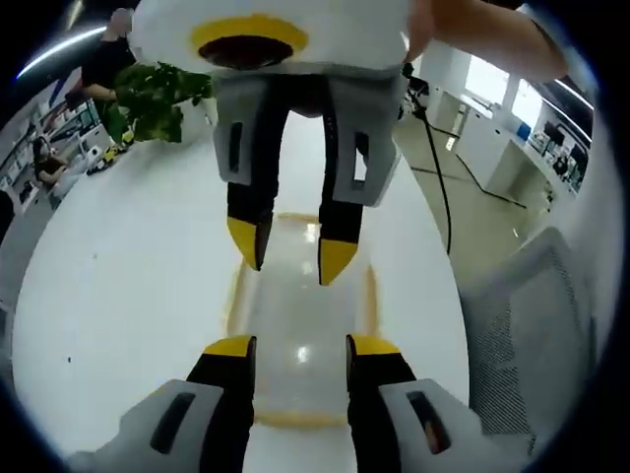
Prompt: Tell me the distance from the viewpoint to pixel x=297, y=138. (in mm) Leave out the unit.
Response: 447

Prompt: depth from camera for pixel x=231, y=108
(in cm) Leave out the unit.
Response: 8.5

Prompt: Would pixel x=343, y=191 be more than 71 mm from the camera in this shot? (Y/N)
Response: Y.

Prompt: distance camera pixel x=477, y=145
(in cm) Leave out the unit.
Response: 165.7

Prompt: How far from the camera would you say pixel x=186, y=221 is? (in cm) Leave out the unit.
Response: 28.8

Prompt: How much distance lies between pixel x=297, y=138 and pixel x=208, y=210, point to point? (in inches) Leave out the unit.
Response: 10.7

